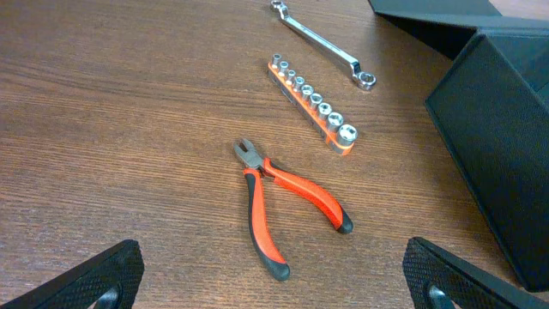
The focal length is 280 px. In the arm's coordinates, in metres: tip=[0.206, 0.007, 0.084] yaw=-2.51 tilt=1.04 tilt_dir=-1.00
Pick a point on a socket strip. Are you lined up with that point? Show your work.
Socket strip: pixel (338, 133)
Spot straight below the gripper: (256, 292)
Error right in the image ≈ 0.061 m
Error up in the image ≈ 0.118 m
Image right, in the arm's axes = (cos(yaw), sin(yaw)) = (cos(-2.51), sin(-2.51)) = (-0.807, -0.590)
Image up, in the arm's axes = (-sin(yaw), cos(yaw)) = (0.590, -0.807)
Move = error right × image right + error up × image up = 0.061 × (-0.807, -0.590) + 0.118 × (0.590, -0.807) = (0.020, -0.131) m
Goal = tip + move = (0.206, 0.007) + (0.020, -0.131) = (0.226, -0.124) m
Distance to move = √(0.020² + (-0.131)²) = 0.133 m
Lined up (within 0.02 m)? 0.133 ≥ 0.02, so no
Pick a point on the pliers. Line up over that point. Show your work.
Pliers: pixel (260, 166)
Spot straight below the gripper: (256, 292)
Error right in the image ≈ -0.002 m
Error up in the image ≈ 0.087 m
Image right, in the arm's axes = (cos(yaw), sin(yaw)) = (cos(-2.51), sin(-2.51)) = (-0.807, -0.590)
Image up, in the arm's axes = (-sin(yaw), cos(yaw)) = (0.590, -0.807)
Move = error right × image right + error up × image up = -0.002 × (-0.807, -0.590) + 0.087 × (0.590, -0.807) = (0.053, -0.069) m
Goal = tip + move = (0.206, 0.007) + (0.053, -0.069) = (0.259, -0.062) m
Distance to move = √(0.053² + (-0.069)²) = 0.087 m
Lined up to begin with (within 0.02 m)? 0.087 ≥ 0.02, so no
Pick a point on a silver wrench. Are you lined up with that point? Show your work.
Silver wrench: pixel (363, 78)
Spot straight below the gripper: (256, 292)
Error right in the image ≈ 0.101 m
Error up in the image ≈ 0.201 m
Image right, in the arm's axes = (cos(yaw), sin(yaw)) = (cos(-2.51), sin(-2.51)) = (-0.807, -0.590)
Image up, in the arm's axes = (-sin(yaw), cos(yaw)) = (0.590, -0.807)
Move = error right × image right + error up × image up = 0.101 × (-0.807, -0.590) + 0.201 × (0.590, -0.807) = (0.037, -0.222) m
Goal = tip + move = (0.206, 0.007) + (0.037, -0.222) = (0.243, -0.215) m
Distance to move = √(0.037² + (-0.222)²) = 0.225 m
Lined up (within 0.02 m)? 0.225 ≥ 0.02, so no
